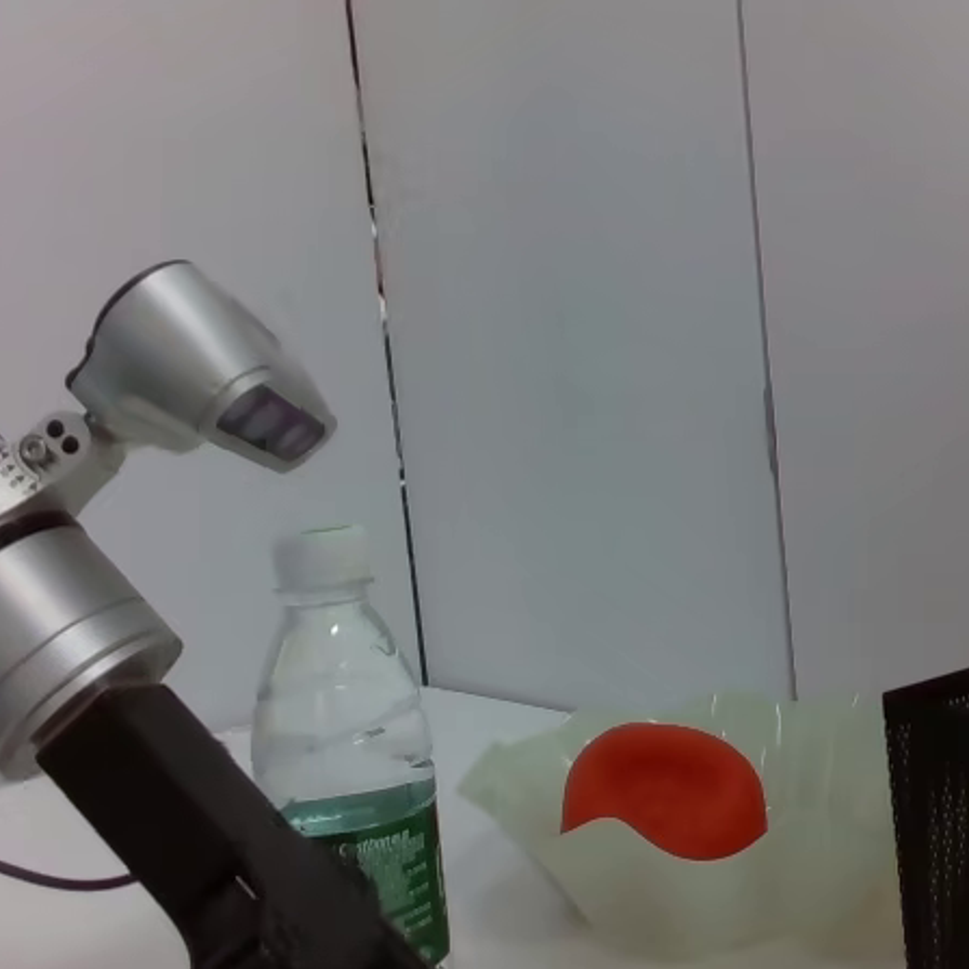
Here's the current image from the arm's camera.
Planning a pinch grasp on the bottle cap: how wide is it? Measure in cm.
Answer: 2.0 centimetres.
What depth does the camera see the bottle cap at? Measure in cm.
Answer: 42.9 centimetres.
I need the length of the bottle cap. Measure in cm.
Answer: 3.1 centimetres.
